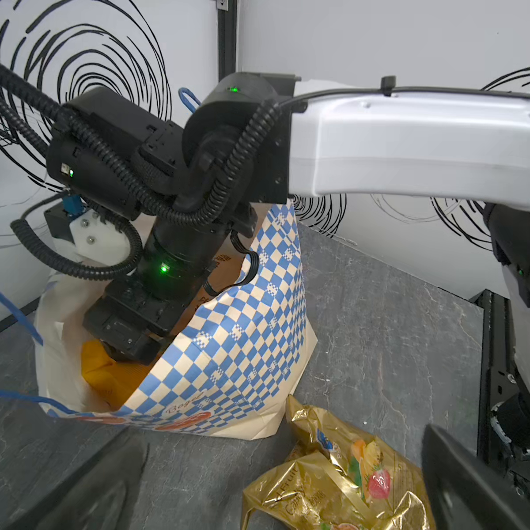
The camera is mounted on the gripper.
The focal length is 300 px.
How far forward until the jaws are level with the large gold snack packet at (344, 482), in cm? ~11.9 cm
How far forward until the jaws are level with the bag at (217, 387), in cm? ~12.1 cm
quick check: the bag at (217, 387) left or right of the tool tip left
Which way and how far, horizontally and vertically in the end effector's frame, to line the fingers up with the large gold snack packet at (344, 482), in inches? right 2.5 in; down 9.2 in
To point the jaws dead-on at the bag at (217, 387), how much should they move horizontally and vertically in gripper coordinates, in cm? left 5.4 cm; down 10.7 cm
